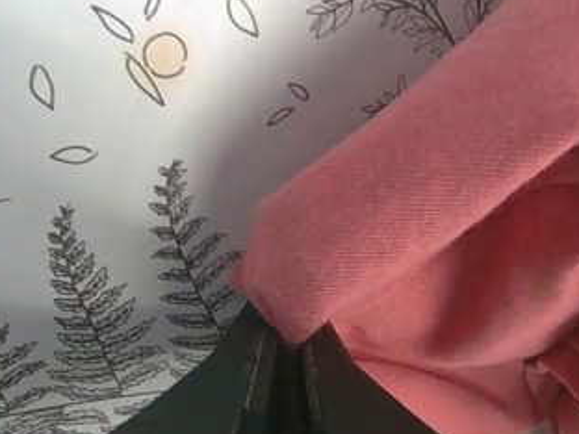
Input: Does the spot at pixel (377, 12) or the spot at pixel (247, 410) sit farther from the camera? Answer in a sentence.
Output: Checking the spot at pixel (377, 12) against the spot at pixel (247, 410), the farther from the camera turns out to be the spot at pixel (377, 12).
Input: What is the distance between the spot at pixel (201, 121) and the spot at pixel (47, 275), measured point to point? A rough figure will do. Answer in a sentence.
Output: The distance of the spot at pixel (201, 121) from the spot at pixel (47, 275) is about 4 cm.
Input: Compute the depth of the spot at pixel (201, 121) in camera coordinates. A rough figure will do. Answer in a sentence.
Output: The camera sees the spot at pixel (201, 121) at a depth of 12 cm.
